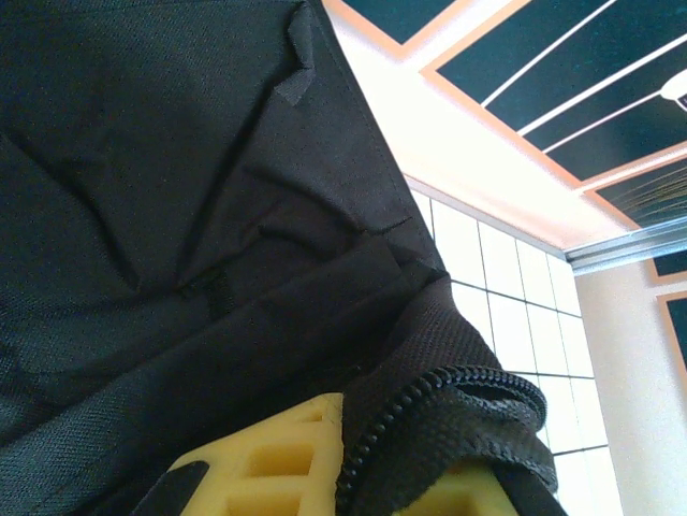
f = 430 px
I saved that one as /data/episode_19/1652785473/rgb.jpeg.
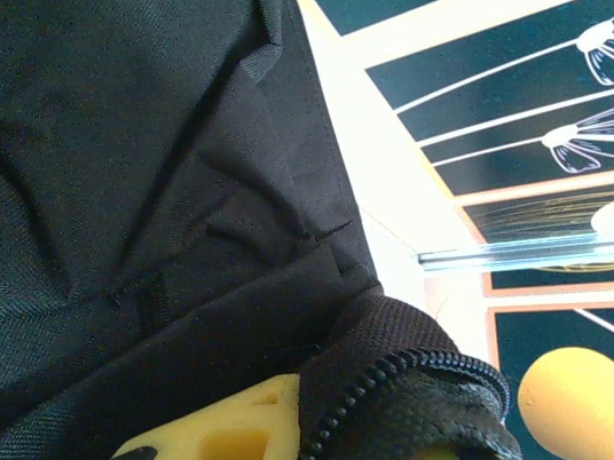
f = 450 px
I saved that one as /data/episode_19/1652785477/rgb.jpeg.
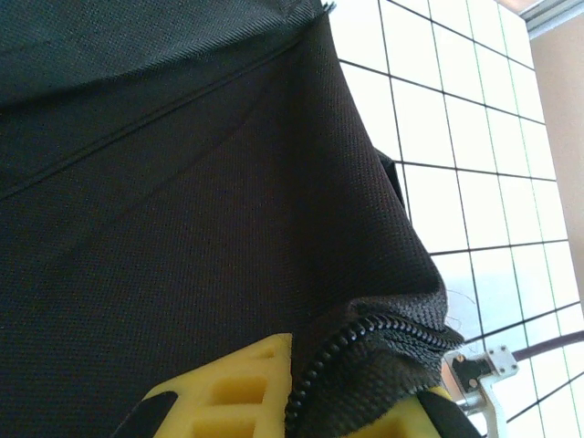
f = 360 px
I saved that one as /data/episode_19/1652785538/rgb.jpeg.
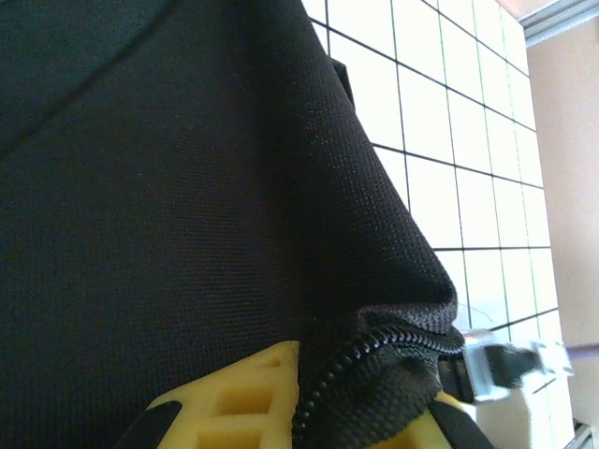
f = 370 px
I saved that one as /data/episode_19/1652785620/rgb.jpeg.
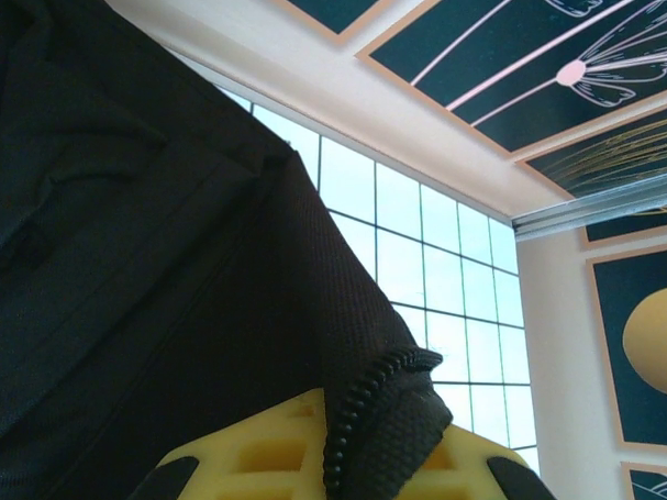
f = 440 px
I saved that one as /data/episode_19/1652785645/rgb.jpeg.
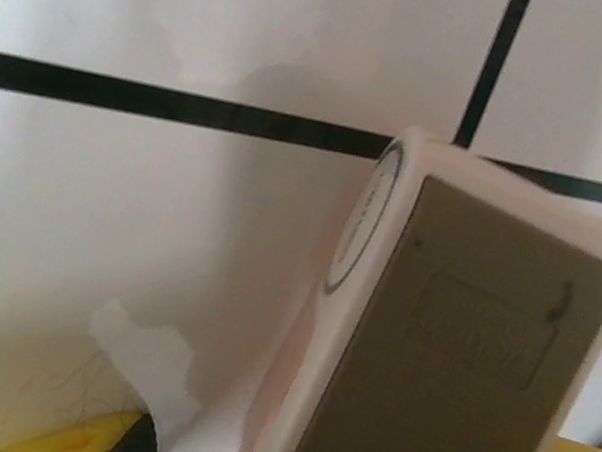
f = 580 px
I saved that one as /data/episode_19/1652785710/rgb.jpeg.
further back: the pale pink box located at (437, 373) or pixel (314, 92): pixel (314, 92)
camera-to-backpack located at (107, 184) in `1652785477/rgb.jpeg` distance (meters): 0.159
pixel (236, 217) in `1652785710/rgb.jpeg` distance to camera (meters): 0.082
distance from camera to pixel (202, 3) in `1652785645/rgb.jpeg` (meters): 0.404
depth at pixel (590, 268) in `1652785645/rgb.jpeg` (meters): 0.812
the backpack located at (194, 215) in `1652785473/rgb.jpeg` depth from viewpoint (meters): 0.191
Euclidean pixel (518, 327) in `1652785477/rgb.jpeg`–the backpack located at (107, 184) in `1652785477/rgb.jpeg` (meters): 0.812
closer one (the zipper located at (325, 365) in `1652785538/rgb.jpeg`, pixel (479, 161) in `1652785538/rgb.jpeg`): zipper located at (325, 365) in `1652785538/rgb.jpeg`
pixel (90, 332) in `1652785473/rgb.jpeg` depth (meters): 0.159
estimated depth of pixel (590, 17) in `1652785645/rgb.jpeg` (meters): 0.416
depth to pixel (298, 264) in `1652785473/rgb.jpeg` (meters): 0.215
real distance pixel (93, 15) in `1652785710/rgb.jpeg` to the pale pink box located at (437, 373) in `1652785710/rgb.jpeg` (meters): 0.053
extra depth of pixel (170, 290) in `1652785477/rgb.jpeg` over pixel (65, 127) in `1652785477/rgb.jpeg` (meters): 0.030
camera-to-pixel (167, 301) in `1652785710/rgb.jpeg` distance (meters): 0.083
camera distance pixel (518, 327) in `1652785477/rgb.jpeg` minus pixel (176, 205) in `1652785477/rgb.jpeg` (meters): 0.627
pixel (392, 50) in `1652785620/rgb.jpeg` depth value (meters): 0.389
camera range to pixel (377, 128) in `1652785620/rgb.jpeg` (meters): 0.357
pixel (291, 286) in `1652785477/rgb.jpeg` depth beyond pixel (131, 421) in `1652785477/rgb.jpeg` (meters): 0.059
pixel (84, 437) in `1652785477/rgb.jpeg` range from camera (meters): 0.143
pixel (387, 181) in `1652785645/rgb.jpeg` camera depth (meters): 0.627
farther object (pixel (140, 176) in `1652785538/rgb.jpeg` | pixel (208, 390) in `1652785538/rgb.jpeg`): pixel (140, 176) in `1652785538/rgb.jpeg`
